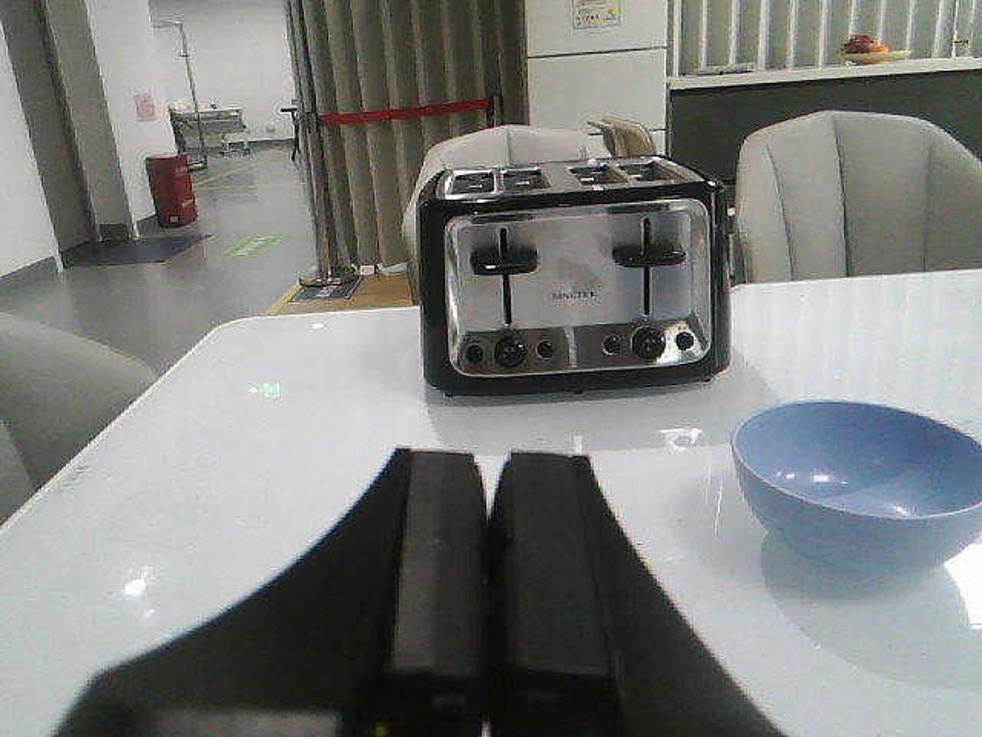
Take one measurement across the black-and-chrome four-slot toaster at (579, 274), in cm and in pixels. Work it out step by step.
Real span ≈ 25.2 cm
Opposite edges: (418, 281), (727, 269)
Apparent span = √((727 − 418)² + (281 − 269)²) = 309 px
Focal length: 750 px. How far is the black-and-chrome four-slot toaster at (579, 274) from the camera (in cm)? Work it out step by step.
Depth = focal length × real span / apparent span = 750 × 25.2 / 309 = 61.2 cm
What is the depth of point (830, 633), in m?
0.366
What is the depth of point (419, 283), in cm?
62.7
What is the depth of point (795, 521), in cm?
38.5
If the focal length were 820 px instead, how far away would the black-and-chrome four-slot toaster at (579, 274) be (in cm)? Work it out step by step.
Depth = focal length × real span / apparent span = 820 × 25.2 / 309 = 66.9 cm
